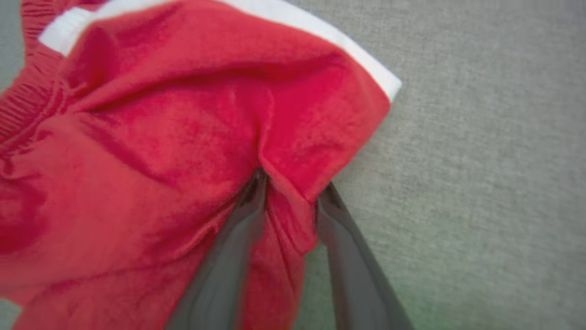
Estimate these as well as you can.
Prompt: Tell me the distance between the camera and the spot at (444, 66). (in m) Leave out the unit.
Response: 0.102

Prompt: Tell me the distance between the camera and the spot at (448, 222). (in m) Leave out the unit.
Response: 0.085

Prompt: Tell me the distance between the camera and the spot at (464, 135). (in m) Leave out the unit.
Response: 0.093

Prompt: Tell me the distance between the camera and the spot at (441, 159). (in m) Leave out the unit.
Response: 0.092

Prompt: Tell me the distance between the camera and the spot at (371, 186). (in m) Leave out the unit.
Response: 0.092

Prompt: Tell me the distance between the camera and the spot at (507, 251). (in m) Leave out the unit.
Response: 0.080

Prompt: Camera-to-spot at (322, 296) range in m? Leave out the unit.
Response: 0.085

